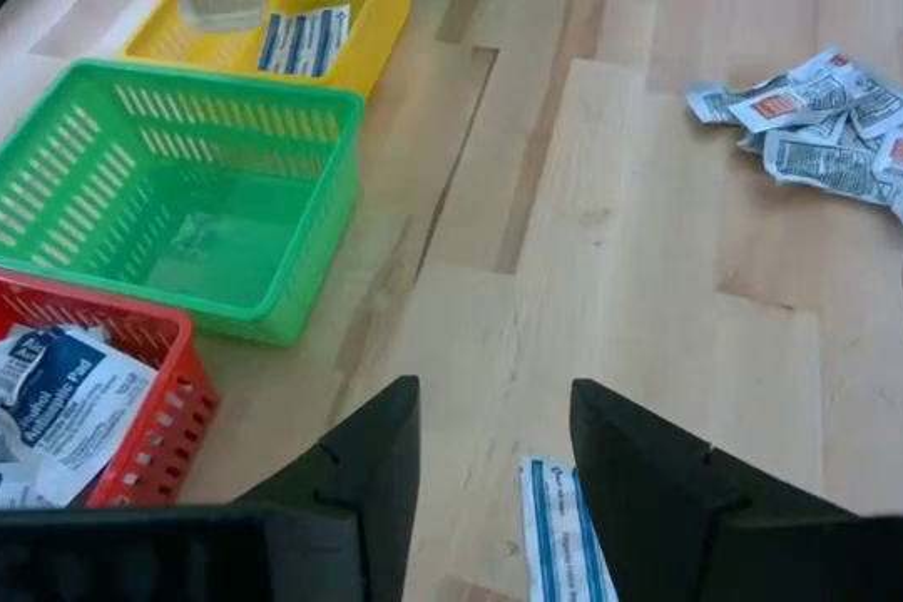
- Where would you grab the yellow bin at (171, 44), its right or left side, to pull it out toward the nearest side edge of the image?
a. left b. right
- a
- Would cropping away the right half of this picture keep the part of the yellow bin at (171, 44) in view?
a. no b. yes
- b
- If something struck the green bin at (164, 189) on its right as seen in the photo, would the green bin at (164, 189) move toward the middle or the edge of the frame?
a. the edge b. the middle
- a
